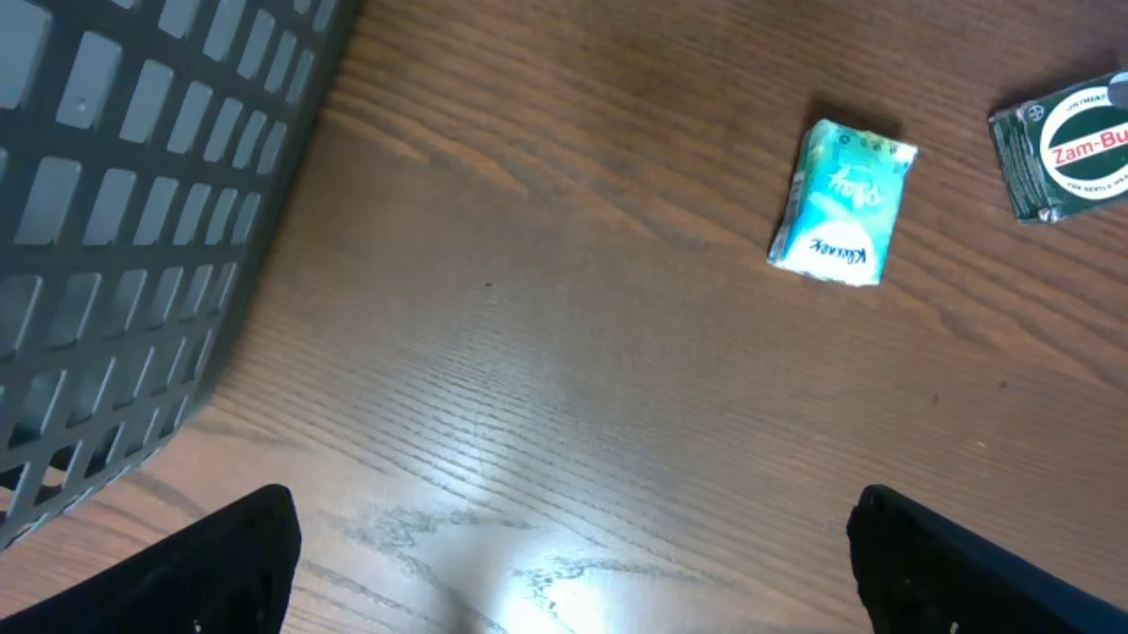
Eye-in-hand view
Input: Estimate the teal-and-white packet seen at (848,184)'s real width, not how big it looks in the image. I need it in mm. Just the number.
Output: 52
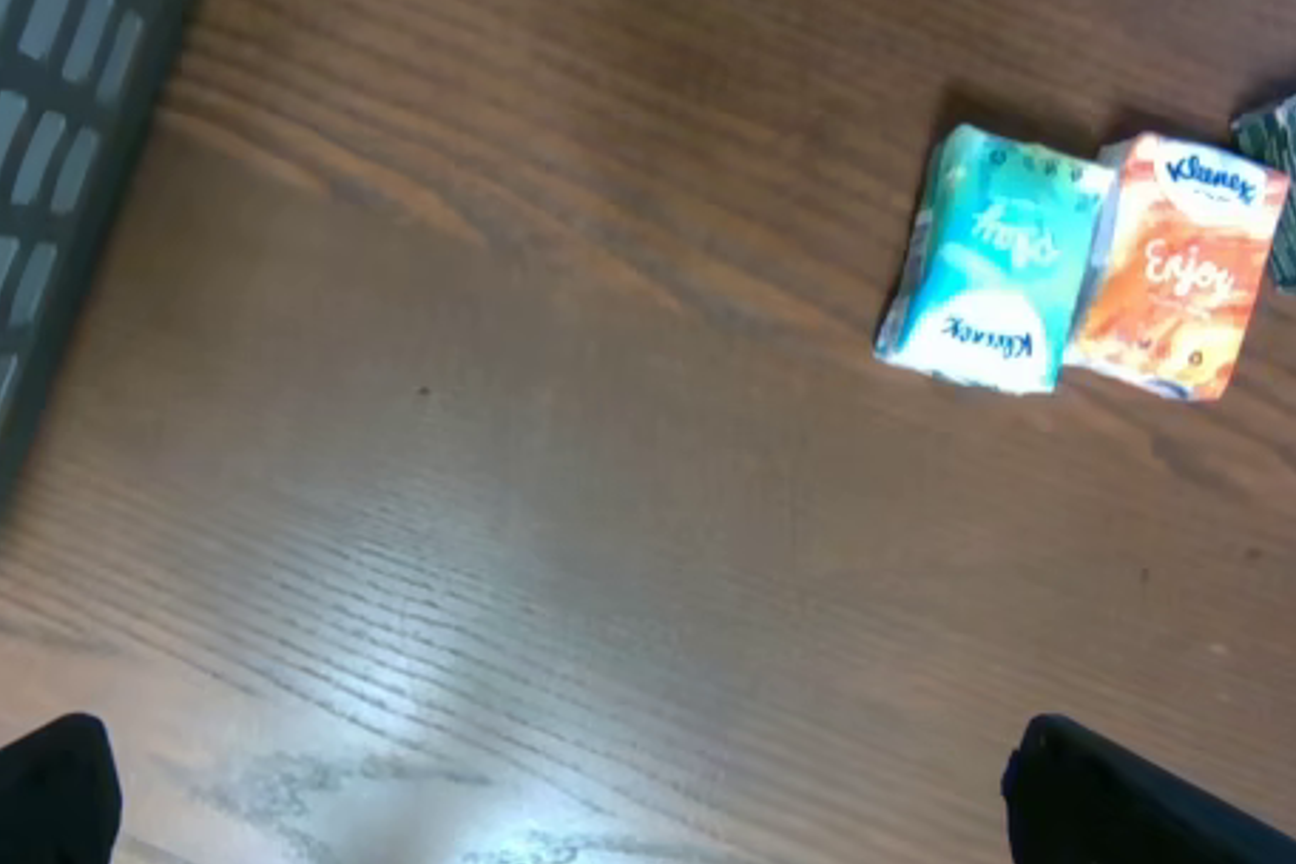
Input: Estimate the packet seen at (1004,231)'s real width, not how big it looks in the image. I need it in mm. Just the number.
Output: 51
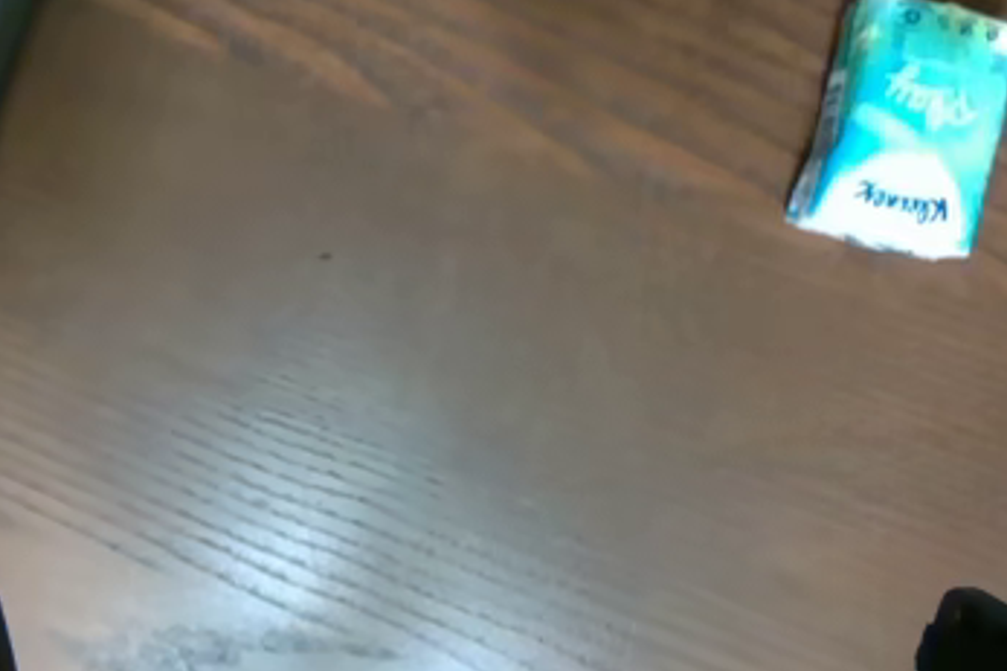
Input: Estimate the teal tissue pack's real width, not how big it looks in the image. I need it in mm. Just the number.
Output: 52
